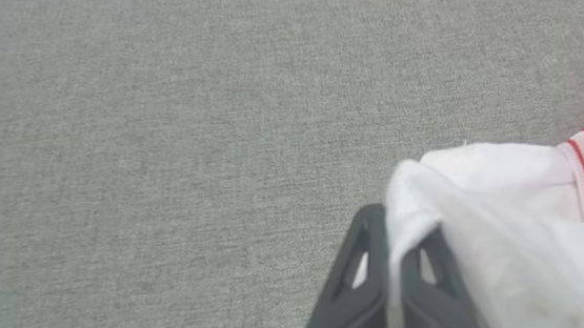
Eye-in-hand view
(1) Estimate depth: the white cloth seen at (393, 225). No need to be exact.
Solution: Approx. 4 in
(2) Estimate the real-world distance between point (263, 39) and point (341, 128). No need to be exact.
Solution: Approx. 3 in
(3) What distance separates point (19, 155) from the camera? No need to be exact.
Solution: Approx. 10 in
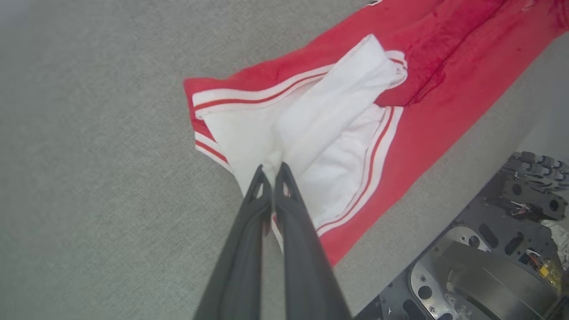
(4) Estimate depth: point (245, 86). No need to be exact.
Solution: Approx. 8 in
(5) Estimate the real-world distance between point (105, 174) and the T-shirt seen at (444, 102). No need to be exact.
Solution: Approx. 14 in
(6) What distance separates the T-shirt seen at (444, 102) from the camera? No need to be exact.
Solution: Approx. 9 in
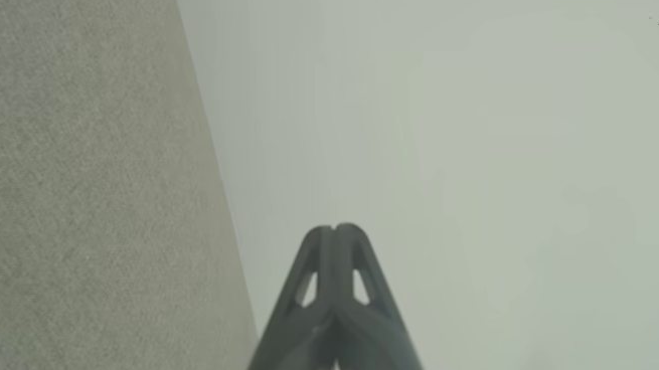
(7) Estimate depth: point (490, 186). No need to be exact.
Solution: Approx. 27 in
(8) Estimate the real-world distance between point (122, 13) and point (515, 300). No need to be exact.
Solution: Approx. 29 in
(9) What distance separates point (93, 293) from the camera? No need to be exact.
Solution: Approx. 9 in
